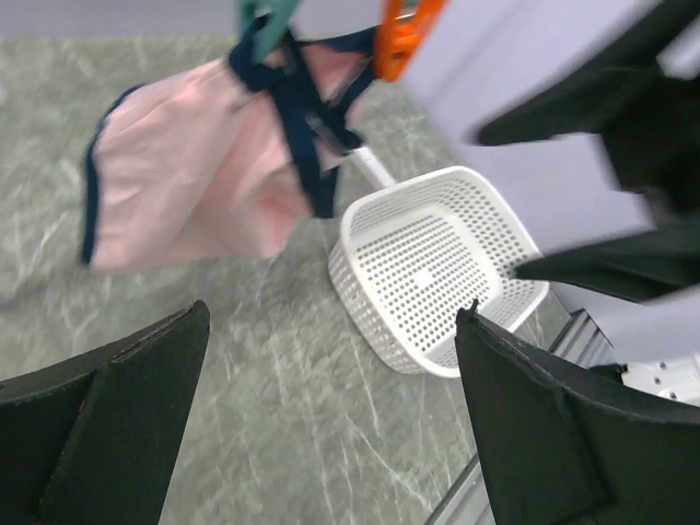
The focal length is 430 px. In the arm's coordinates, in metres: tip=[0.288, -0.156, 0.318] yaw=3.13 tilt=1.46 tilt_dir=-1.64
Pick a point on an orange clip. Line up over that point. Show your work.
Orange clip: pixel (399, 37)
Spot straight below the gripper: (169, 445)
Gap right in the image ~ 0.017 m
Gap up in the image ~ 0.145 m
Image right, in the arm's axes = (cos(yaw), sin(yaw)) = (cos(3.13), sin(3.13)) = (-1.000, 0.012)
Image up, in the arm's axes = (-sin(yaw), cos(yaw)) = (-0.012, -1.000)
Move = gap right * image right + gap up * image up = 0.017 * (-1.000, 0.012) + 0.145 * (-0.012, -1.000) = (-0.019, -0.145) m
New position = tip + move = (0.288, -0.156) + (-0.019, -0.145) = (0.269, -0.301) m
Distance to move = sqrt((-0.019)**2 + (-0.145)**2) = 0.146 m
Lined up already (within 0.02 m)? 0.146 >= 0.02, so no
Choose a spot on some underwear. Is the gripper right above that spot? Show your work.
Underwear: pixel (166, 183)
Spot straight below the gripper: (169, 445)
Gap right in the image ~ -0.063 m
Gap up in the image ~ 0.086 m
Image right, in the arm's axes = (cos(yaw), sin(yaw)) = (cos(3.13), sin(3.13)) = (-1.000, 0.012)
Image up, in the arm's axes = (-sin(yaw), cos(yaw)) = (-0.012, -1.000)
Move = gap right * image right + gap up * image up = -0.063 * (-1.000, 0.012) + 0.086 * (-0.012, -1.000) = (0.062, -0.087) m
New position = tip + move = (0.288, -0.156) + (0.062, -0.087) = (0.350, -0.243) m
Distance to move = sqrt(0.062**2 + (-0.087)**2) = 0.107 m
Lined up (within 0.02 m)? 0.107 >= 0.02, so no
